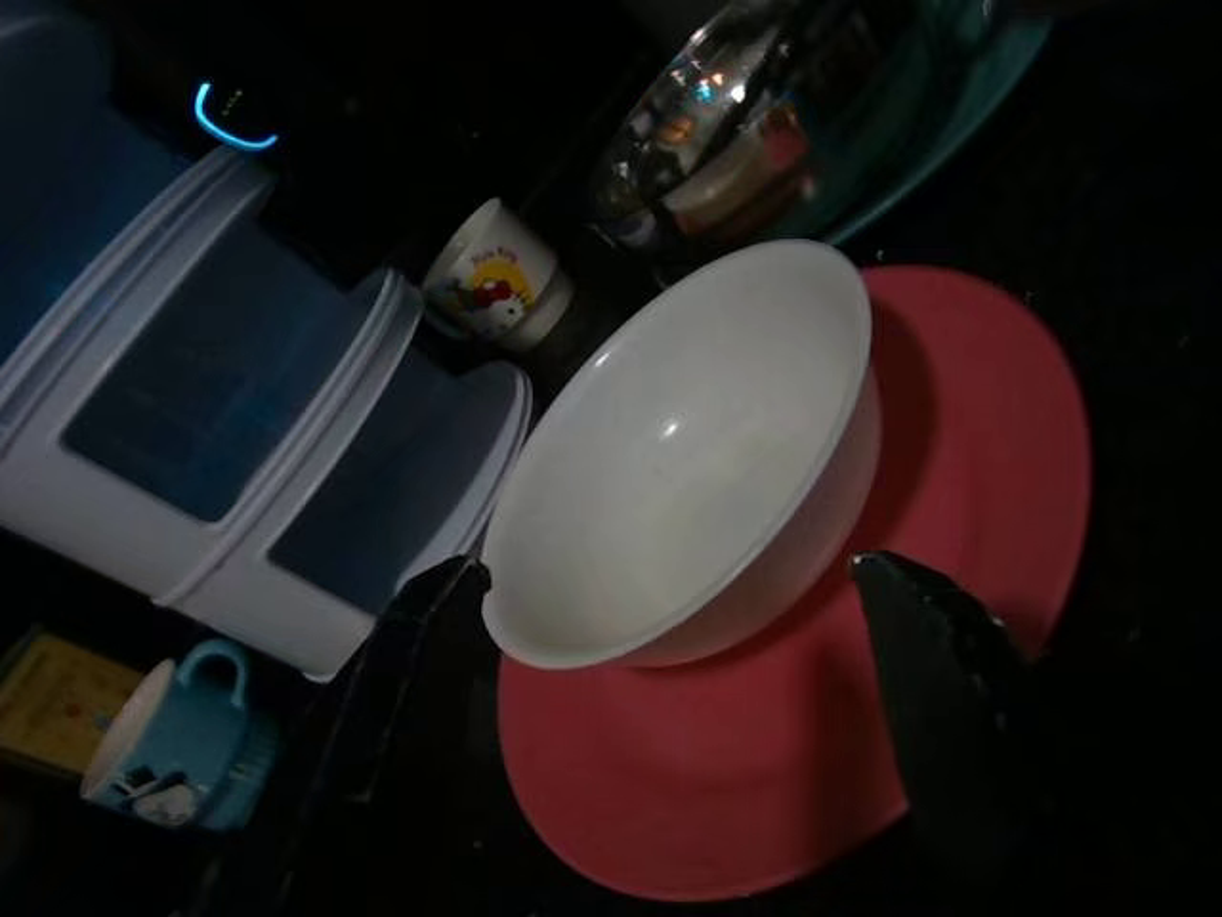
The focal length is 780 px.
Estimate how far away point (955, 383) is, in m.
0.21
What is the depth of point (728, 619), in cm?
18.3
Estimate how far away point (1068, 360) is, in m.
0.18
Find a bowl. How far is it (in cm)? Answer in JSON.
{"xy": [688, 459], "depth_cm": 26.8}
